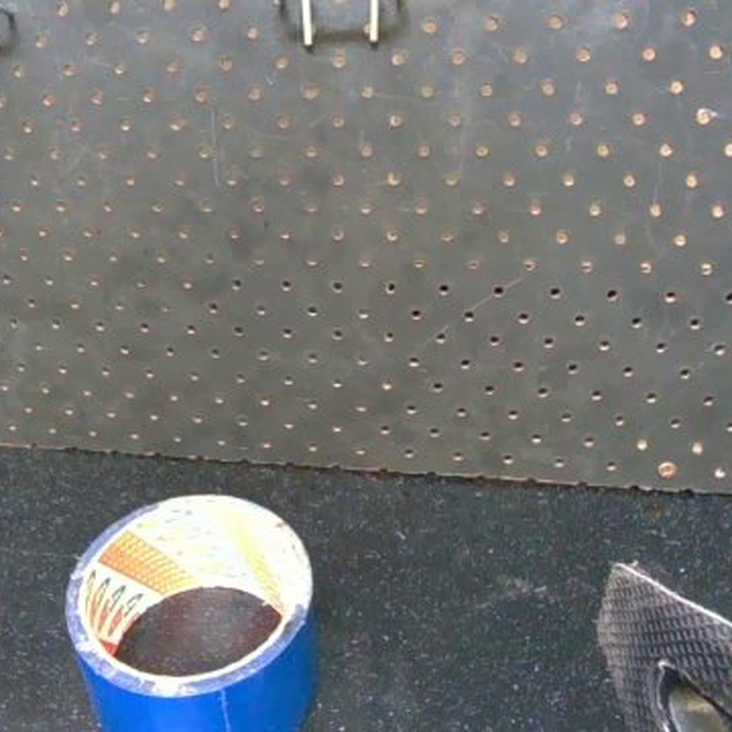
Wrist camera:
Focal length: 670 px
To centre the tape roll near x=196, y=545, which direction would be counterproductive to pan, right or left? Answer: Right
If the tape roll near x=196, y=545 slid straight toward the gripper, which way would it move across this image, left or right? Answer: Right
